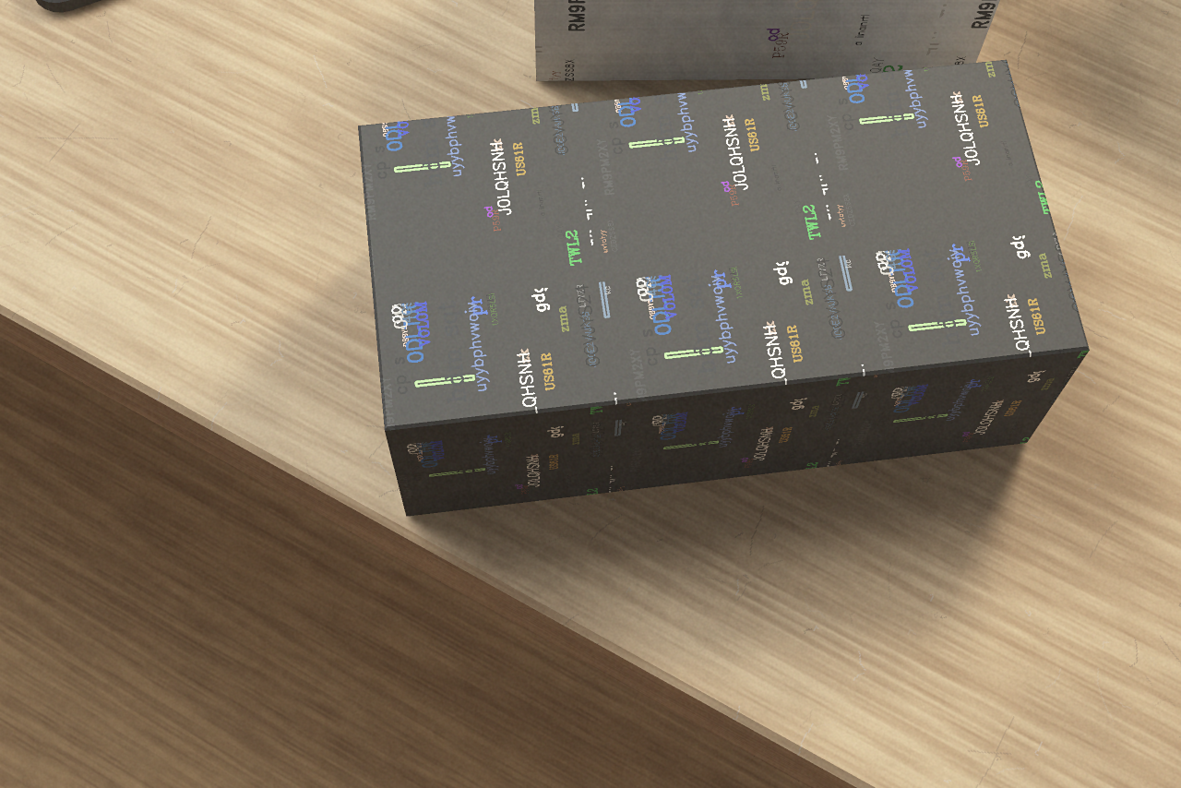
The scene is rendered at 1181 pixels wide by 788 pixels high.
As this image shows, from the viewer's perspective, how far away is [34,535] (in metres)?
1.140

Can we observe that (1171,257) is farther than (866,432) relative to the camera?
Yes

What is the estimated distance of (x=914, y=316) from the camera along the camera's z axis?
42.5 cm

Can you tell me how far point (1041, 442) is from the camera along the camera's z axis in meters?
0.481

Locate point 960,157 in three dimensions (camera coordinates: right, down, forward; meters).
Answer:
(0.101, -0.065, 0.445)

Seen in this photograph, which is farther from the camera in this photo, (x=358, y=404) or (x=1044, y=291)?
(x=358, y=404)

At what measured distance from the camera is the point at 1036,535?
46.9 centimetres

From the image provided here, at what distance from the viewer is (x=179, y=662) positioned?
1.105 m

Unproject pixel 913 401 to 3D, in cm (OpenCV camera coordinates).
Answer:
(8.7, 0.2, 43.9)

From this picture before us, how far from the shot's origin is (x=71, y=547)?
113.7cm

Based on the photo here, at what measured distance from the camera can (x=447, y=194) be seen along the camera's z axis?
1.437 feet

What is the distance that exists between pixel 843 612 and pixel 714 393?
0.277ft

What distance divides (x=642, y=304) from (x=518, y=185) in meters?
0.049

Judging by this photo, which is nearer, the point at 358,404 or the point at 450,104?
the point at 358,404

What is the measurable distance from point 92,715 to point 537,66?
72.2 cm

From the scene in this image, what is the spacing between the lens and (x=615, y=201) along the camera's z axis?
438 mm

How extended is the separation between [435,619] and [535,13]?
68.4cm
